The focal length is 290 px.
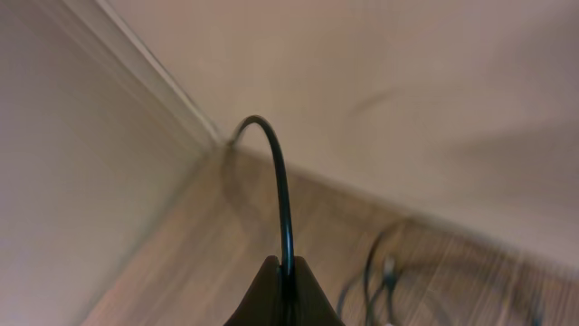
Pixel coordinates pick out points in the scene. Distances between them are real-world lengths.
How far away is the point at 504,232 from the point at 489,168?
11.8cm

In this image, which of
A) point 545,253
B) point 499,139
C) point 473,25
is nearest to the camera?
point 473,25

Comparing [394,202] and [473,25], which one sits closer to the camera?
[473,25]

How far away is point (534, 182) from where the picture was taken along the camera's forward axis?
237 mm

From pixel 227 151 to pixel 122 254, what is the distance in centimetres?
26.6

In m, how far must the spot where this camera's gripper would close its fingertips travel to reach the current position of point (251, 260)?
0.362

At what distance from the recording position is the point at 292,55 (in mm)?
283

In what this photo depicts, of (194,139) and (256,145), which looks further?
(194,139)

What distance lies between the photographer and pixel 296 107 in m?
0.350

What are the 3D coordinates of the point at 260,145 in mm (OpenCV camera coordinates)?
(-47, -29, 517)

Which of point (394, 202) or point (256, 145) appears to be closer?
point (394, 202)

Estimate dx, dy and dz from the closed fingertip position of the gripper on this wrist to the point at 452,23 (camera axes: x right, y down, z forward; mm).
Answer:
(100, -118, 80)

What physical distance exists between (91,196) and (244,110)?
279 mm

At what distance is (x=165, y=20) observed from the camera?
359 millimetres

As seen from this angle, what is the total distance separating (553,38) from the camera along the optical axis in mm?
153

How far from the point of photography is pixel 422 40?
0.194 metres

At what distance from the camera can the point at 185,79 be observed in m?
0.461

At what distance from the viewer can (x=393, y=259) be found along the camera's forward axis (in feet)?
1.199

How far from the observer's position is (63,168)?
41.7 centimetres

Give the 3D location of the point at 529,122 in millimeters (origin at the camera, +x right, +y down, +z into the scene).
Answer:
(166, -27, 198)

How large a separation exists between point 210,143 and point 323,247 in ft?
1.064

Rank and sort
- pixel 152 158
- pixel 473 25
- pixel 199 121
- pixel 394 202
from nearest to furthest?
1. pixel 473 25
2. pixel 394 202
3. pixel 152 158
4. pixel 199 121

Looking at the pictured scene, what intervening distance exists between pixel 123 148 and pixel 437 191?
18.18 inches

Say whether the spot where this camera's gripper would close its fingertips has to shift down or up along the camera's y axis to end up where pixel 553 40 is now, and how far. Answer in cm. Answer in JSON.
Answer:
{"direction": "up", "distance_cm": 9.9}

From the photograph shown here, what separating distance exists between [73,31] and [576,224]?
0.593m

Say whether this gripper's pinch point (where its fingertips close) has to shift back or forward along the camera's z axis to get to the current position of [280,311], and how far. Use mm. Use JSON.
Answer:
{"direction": "back", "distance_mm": 30}

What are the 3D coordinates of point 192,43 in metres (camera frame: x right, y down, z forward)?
(-0.119, -0.150, 0.367)
